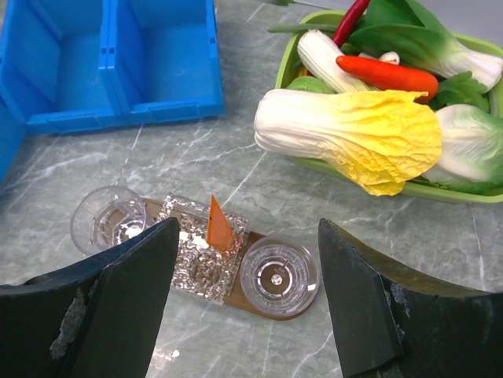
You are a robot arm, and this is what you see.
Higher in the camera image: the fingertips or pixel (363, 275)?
The fingertips

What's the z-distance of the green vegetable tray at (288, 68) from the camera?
47.8 cm

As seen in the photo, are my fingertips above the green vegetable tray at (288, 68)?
No

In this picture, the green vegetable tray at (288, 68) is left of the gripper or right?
Right

